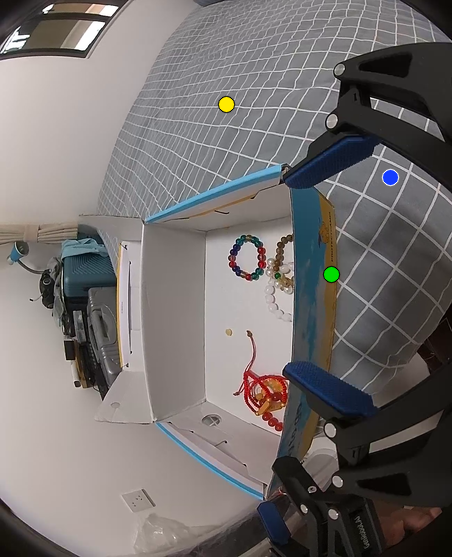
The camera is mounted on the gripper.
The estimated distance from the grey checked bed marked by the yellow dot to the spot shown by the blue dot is thirty-seven centimetres.
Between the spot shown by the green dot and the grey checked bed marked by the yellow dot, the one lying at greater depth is the grey checked bed marked by the yellow dot.
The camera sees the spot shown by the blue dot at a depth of sixteen centimetres.
